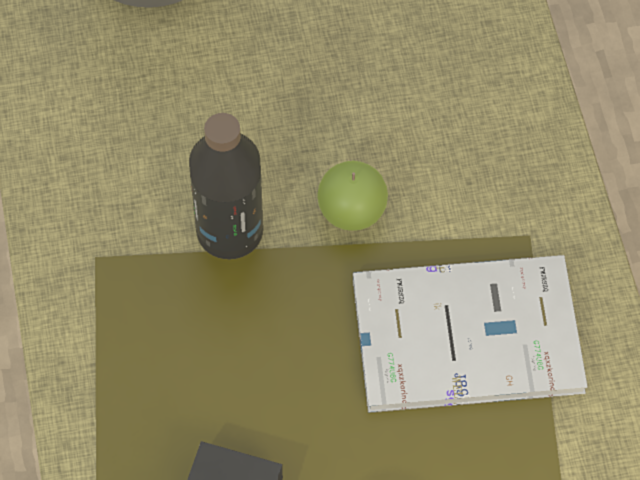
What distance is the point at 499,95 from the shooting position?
181.5 cm

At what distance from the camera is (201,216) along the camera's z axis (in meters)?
1.676

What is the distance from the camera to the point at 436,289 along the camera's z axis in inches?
66.86

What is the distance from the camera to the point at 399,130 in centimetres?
179.6

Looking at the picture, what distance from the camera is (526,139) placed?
179.2cm

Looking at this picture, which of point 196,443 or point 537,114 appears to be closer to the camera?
point 196,443

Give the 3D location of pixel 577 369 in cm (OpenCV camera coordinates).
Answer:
(22.4, 11.3, 166.2)

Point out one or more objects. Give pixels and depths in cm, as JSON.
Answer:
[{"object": "bottle", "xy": [226, 189], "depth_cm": 161.8}]

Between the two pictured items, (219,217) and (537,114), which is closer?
(219,217)

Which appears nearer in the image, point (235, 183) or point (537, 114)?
point (235, 183)

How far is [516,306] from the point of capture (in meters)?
1.691

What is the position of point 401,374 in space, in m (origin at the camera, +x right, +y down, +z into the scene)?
(0.071, 0.117, 1.659)

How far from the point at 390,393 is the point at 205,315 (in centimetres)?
18.3

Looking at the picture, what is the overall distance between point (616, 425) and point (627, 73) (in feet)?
3.725

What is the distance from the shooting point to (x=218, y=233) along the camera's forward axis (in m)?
1.686

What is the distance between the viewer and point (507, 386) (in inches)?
65.11

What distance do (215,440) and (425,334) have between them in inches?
8.13

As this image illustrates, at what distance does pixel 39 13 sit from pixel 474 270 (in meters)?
0.503
